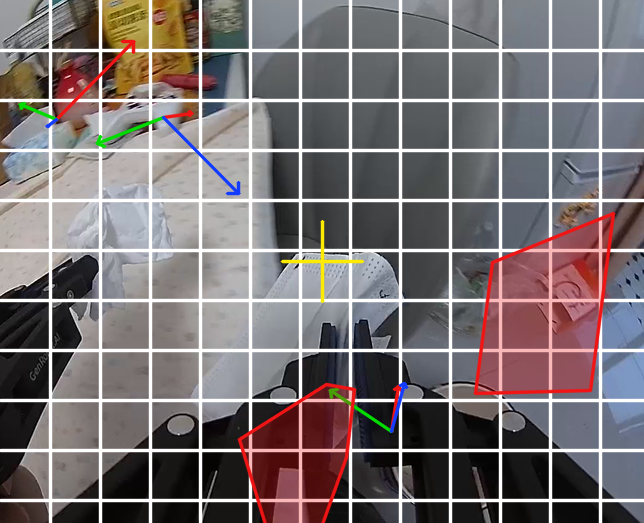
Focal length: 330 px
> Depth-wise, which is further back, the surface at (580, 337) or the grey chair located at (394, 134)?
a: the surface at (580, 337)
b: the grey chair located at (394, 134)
a
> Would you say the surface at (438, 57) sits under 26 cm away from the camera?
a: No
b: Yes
a
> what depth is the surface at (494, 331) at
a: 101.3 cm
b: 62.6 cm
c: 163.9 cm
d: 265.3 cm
a
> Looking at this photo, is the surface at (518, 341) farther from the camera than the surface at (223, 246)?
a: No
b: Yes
b
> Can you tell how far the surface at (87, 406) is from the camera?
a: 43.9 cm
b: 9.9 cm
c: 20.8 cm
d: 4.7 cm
c
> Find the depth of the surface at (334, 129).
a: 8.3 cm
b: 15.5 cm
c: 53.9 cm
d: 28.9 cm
c
